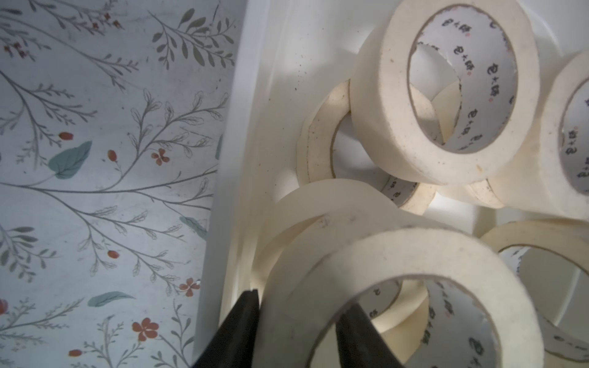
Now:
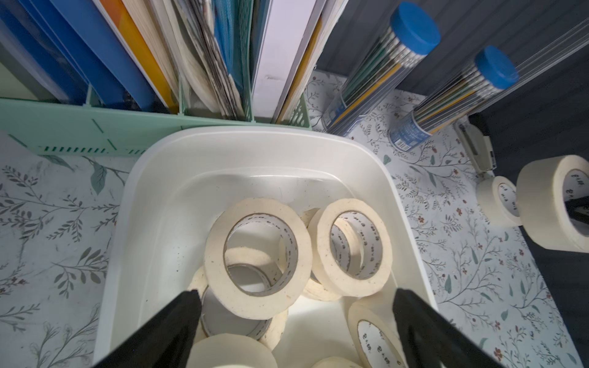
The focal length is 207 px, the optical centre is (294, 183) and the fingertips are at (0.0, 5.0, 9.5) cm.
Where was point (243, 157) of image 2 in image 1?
out of view
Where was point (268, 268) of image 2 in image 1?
[427, 125]
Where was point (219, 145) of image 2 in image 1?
out of view
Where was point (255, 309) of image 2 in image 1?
[431, 163]
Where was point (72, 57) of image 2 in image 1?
out of view
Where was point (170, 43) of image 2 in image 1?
out of view
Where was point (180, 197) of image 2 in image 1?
out of view
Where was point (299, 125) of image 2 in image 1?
out of view
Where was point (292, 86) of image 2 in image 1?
out of view
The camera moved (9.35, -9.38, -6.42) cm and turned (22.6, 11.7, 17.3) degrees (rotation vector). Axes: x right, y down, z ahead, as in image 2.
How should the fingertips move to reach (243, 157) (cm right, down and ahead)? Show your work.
Match in image 1: out of view, so can't triangulate
Depth: about 28.4 cm
Right of the camera: about -7.0 cm
Down from the camera: about -3.4 cm
From the fingertips = (right, down, depth) - fingertips = (-7.0, -3.4, 28.4) - (0.0, 5.0, 9.5) = (-7.0, -8.4, 18.9) cm
Between the fingers? no
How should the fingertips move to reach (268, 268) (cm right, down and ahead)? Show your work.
Match in image 1: (427, 125)
Lens distortion: small
Without the rotation = (427, 125) rotated by (-22.6, -11.7, -17.3) degrees = (360, 183)
Shift in x = 360 - 268 = 92 px
Pixels from centre = 360 - 294 = 66 px
Depth = (focal length * move right - pixels from centre * move ahead) / shift = (207 * 9.35 - 66 * (-6.42)) / 92 = (1935.45 - (-423.72)) / 92 = 2359.17 / 92 = 25.6 cm
Right of the camera: about -3.2 cm
Down from the camera: about 9.9 cm
From the fingertips = (right, down, depth) - fingertips = (-3.2, 9.9, 25.6) - (0.0, 5.0, 9.5) = (-3.2, 4.9, 16.1) cm
Between the fingers? no
